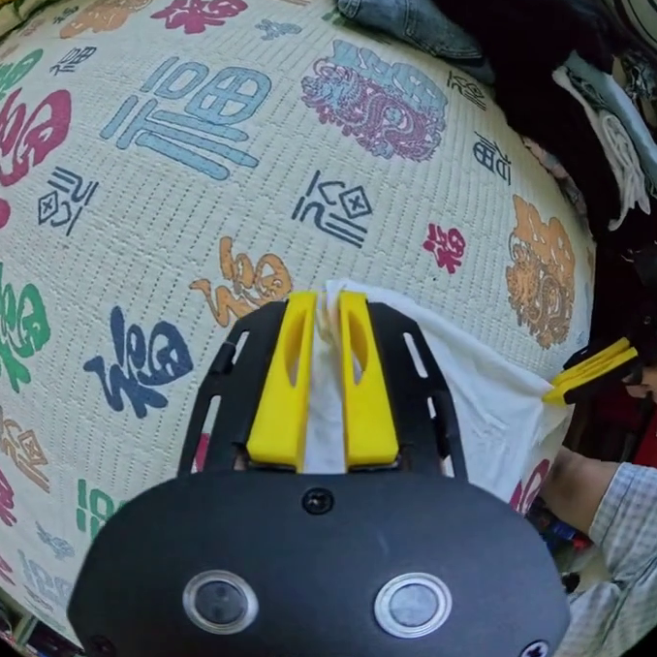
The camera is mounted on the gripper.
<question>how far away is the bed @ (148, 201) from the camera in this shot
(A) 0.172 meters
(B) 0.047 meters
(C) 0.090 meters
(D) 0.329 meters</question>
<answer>A</answer>
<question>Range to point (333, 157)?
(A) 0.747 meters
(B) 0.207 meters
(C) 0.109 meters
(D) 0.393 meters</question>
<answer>B</answer>
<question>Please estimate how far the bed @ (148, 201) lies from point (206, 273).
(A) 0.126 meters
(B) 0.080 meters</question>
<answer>B</answer>
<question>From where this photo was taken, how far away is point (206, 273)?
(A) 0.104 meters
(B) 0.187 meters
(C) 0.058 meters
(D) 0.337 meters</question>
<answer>B</answer>
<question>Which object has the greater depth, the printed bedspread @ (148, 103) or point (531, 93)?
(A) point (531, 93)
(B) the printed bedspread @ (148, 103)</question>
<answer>A</answer>
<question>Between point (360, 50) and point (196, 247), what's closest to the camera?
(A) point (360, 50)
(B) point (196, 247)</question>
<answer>B</answer>
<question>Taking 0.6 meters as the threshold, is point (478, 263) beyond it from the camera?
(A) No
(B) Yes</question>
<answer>A</answer>
